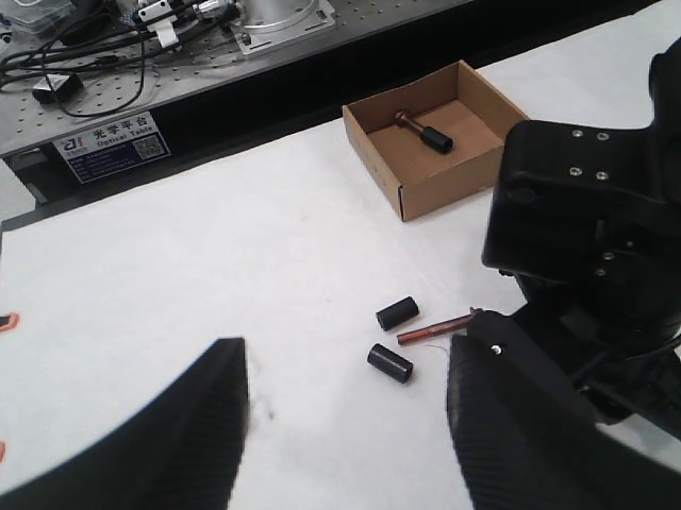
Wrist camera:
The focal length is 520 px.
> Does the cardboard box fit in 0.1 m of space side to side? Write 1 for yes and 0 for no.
0
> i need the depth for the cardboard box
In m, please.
It's about 0.616 m away.
